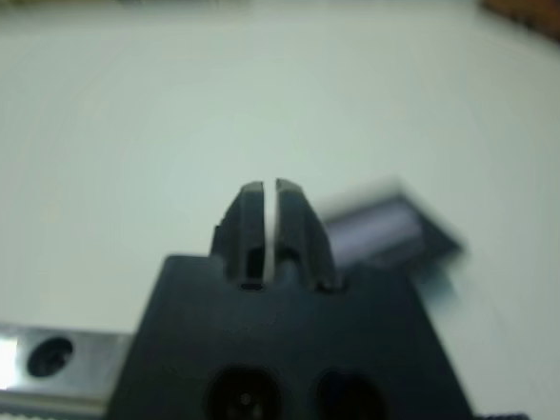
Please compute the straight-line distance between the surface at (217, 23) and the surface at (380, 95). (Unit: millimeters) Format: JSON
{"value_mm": 287}
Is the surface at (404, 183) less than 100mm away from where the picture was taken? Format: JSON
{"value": false}
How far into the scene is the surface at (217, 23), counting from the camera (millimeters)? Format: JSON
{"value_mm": 424}
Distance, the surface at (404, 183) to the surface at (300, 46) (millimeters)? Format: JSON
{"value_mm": 269}
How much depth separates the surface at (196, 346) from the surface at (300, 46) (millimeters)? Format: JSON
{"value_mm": 336}
